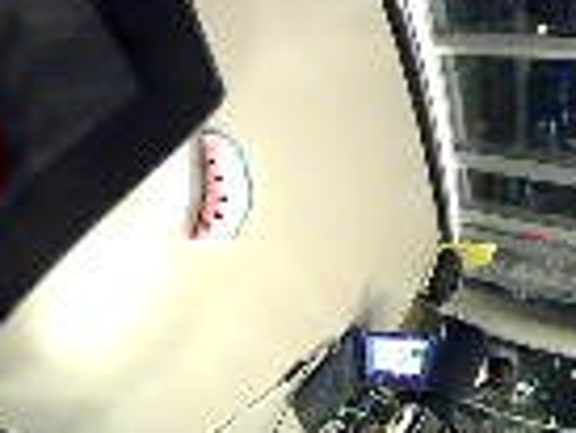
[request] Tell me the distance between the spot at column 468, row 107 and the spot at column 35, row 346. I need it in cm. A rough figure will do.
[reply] 316 cm
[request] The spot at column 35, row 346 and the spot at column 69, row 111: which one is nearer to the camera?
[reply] The spot at column 69, row 111
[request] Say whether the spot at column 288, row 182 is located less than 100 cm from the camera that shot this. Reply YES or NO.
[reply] YES
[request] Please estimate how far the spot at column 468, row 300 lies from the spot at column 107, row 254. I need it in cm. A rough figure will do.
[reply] 525 cm
